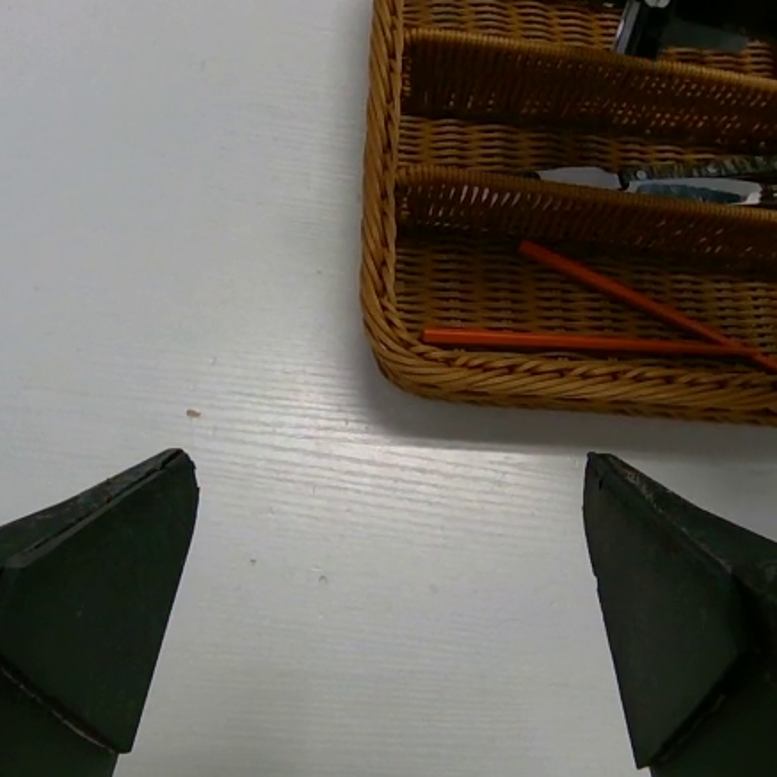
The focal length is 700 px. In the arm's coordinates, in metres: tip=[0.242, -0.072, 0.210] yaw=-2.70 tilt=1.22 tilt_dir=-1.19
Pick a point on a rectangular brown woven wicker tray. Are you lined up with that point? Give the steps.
Rectangular brown woven wicker tray: at (498, 84)
Going straight down, the gripper lands at: (334, 556)
Error right in the picture ≈ 0.080 m
Error up in the picture ≈ 0.258 m
Picture right, in the arm's axes = (cos(yaw), sin(yaw)) = (cos(-2.70), sin(-2.70)) = (-0.904, -0.427)
Picture up, in the arm's axes = (-sin(yaw), cos(yaw)) = (0.427, -0.904)
Move = error right * picture right + error up * picture up = 0.080 * (-0.904, -0.427) + 0.258 * (0.427, -0.904) = (0.038, -0.267) m
Goal = tip + move = (0.242, -0.072) + (0.038, -0.267) = (0.280, -0.339) m
Length of the move = sqrt(0.038^2 + (-0.267)^2) = 0.270 m
Lined up (within 0.02 m)? 0.270 >= 0.02, so no
